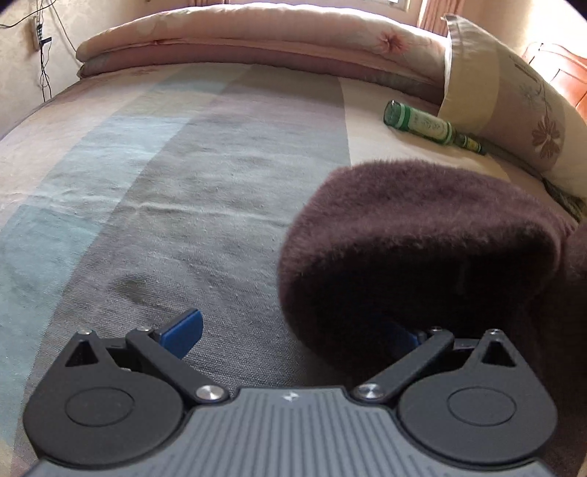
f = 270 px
### Say which is more distant from the camera: the bed near (165, 164) or the surface at (372, 120). Use a full sentence.
Out of the bed near (165, 164) and the surface at (372, 120), the one further from the camera is the surface at (372, 120).

### I'm trying to tell which is farther from the camera, the surface at (431, 29) or the surface at (199, 286). Use a full sentence.
In terms of distance to the camera, between the surface at (431, 29) and the surface at (199, 286) the larger belongs to the surface at (431, 29).

### Compared with the surface at (221, 381), is the surface at (369, 457) farther from the camera? Yes or no?
no

### Distance of the surface at (270, 379) from the lens? Use a full sentence.
The camera sees the surface at (270, 379) at a depth of 16.8 cm.

### From the camera's point of view, is the surface at (181, 290) more than 14 cm away? Yes or no?
yes

### Now find how far the bed near (165, 164) is from the surface at (369, 457). Use a full sentence.
The surface at (369, 457) and the bed near (165, 164) sit about 35.7 cm from each other.

